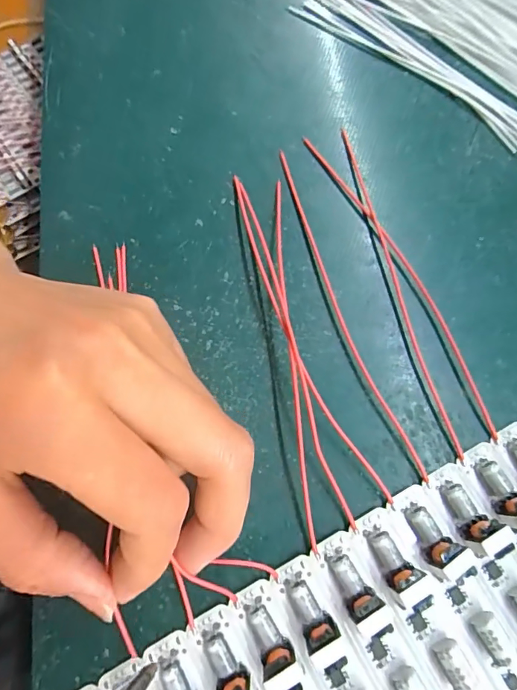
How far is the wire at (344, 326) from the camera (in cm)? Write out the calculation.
Endpoints: (279, 153), (425, 480)
Actual size: about 13.7 cm
Size in the image = sqrt((425 - 279)^2 + (480 - 153)^2) = 358 px
Focal length: about 450 px
Depth = focal length * actual size / size in the image = 450 * 13.7 / 358 = 17.2 cm
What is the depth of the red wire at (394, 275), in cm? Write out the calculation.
Endpoints: (341, 131), (457, 454)
Actual size: about 13.2 cm
Size in the image = sqrt((457 - 341)^2 + (454 - 131)^2) = 343 px
Depth = focal length * actual size / size in the image = 450 * 13.2 / 343 = 17.3 cm
